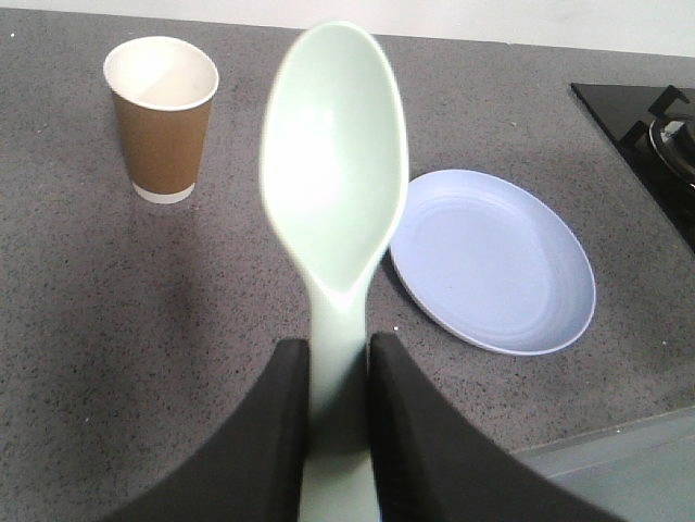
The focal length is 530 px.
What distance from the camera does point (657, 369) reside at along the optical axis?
54.0 cm

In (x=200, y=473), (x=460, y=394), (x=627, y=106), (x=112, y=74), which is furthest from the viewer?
(x=627, y=106)

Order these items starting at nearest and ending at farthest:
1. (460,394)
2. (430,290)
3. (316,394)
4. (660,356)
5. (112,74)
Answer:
(316,394) < (112,74) < (460,394) < (430,290) < (660,356)

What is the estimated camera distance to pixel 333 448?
4.16 inches

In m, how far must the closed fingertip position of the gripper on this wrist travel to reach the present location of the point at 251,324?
0.35

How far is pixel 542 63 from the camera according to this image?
85.5 centimetres

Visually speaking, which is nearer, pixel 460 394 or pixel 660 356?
pixel 460 394

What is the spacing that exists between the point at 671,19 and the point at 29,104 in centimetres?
97.2

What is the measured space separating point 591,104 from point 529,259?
359 millimetres

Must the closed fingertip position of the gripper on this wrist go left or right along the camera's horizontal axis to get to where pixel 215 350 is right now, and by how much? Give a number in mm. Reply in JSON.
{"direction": "left", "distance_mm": 100}

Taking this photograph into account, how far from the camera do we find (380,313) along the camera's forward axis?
1.619 feet

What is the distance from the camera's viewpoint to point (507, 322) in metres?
0.52

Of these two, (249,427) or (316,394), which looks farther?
(316,394)

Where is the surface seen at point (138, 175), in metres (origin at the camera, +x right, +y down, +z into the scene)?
(-0.178, -0.054, 0.480)

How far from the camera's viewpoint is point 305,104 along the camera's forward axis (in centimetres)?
14.1

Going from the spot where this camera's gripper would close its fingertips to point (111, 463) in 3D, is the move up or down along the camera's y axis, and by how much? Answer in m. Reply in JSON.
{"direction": "down", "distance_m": 0.124}

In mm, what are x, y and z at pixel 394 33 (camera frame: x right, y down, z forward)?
(81, -297, 795)

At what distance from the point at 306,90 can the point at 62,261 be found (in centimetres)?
38.3

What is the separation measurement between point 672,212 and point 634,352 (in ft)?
0.81

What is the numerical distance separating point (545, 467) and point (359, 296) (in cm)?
40.5

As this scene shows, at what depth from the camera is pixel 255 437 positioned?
0.08 m

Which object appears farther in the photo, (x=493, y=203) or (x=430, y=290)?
(x=493, y=203)

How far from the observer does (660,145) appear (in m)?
0.77

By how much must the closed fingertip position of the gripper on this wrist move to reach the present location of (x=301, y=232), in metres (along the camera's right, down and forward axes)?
(-0.009, -0.031, 0.007)

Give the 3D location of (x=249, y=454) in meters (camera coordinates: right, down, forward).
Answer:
(-0.012, 0.030, 0.074)

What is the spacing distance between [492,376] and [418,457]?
442mm

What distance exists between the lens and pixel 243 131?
59.7 centimetres
